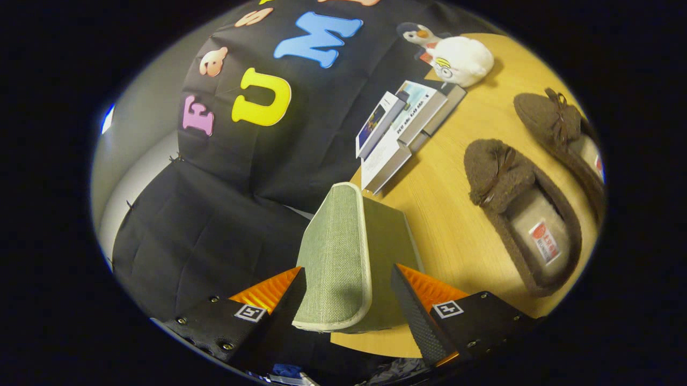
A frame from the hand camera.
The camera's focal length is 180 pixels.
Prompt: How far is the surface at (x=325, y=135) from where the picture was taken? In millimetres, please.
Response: 775 mm

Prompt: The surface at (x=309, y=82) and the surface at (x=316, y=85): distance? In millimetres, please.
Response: 35 mm

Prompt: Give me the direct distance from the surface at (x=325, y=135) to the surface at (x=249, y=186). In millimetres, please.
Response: 644 mm

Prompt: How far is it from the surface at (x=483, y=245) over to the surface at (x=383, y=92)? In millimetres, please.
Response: 719 mm

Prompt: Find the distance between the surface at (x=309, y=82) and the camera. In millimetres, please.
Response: 576 mm

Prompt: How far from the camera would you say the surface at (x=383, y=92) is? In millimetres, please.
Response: 595 mm

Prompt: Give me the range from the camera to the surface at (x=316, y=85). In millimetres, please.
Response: 588 mm

